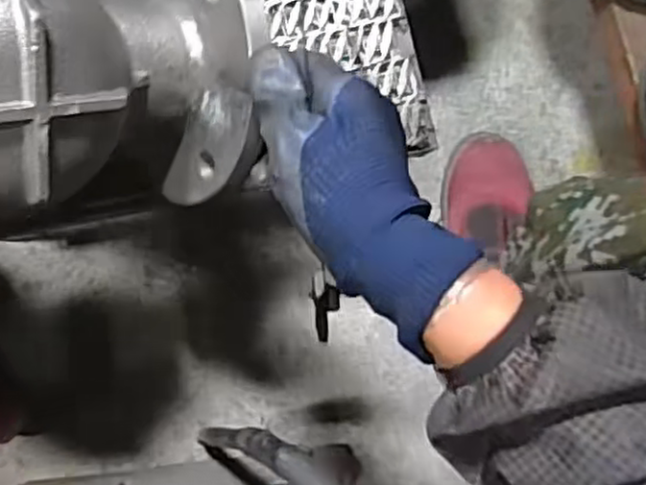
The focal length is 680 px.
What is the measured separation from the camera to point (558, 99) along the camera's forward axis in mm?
758

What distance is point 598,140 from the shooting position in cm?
77.5

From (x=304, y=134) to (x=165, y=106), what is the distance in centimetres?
11.1

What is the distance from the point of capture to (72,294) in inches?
26.47

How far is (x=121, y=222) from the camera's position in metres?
0.68

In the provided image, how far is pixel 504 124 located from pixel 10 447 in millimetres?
597

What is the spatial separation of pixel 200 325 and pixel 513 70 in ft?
1.36

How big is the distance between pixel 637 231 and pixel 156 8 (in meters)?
0.33

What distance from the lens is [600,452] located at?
0.919ft

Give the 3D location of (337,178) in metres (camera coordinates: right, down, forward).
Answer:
(0.004, -0.030, 0.306)

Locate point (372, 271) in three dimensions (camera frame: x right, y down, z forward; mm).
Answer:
(18, 10, 307)

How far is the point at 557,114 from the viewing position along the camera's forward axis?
2.488ft

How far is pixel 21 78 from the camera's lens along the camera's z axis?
0.27 m

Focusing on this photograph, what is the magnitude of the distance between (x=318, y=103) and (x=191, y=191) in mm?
121

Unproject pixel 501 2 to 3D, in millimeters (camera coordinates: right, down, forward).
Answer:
(179, -254, 735)

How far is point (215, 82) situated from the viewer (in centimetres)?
37.0

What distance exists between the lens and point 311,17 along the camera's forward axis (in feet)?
1.66
